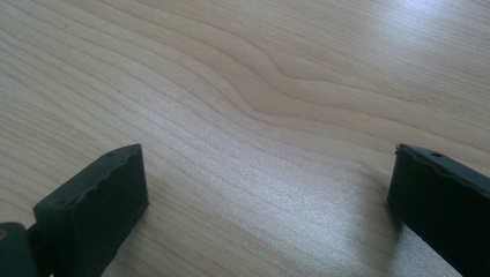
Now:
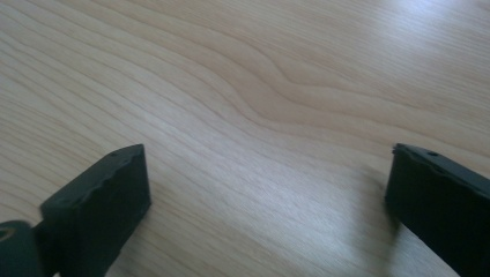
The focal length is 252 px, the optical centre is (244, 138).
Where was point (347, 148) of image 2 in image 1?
[341, 141]
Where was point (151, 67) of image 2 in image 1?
[147, 62]
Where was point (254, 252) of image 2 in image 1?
[249, 243]
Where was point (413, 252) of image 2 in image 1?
[405, 242]
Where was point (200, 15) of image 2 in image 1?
[196, 10]
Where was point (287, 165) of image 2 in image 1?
[281, 158]
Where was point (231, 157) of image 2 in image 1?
[226, 151]
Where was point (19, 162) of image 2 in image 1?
[14, 156]
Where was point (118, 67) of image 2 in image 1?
[114, 62]
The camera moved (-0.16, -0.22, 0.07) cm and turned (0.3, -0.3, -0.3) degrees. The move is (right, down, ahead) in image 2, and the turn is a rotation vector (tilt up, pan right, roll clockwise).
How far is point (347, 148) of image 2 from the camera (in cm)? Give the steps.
Same point in image 1: (341, 141)
Lens distortion: small
Without the rotation = (341, 141) rotated by (-0.3, 0.3, 0.3) degrees = (343, 143)
Disparity in y = 143 - 148 = -5 px, too small to triangulate
Depth ≈ 10.7 cm
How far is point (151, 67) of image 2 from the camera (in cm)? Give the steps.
Same point in image 1: (147, 62)
Lens distortion: small
Without the rotation = (147, 62) rotated by (-0.3, 0.3, 0.3) degrees = (149, 63)
Disparity in y = 63 - 67 = -4 px, too small to triangulate
Depth ≈ 12.8 cm
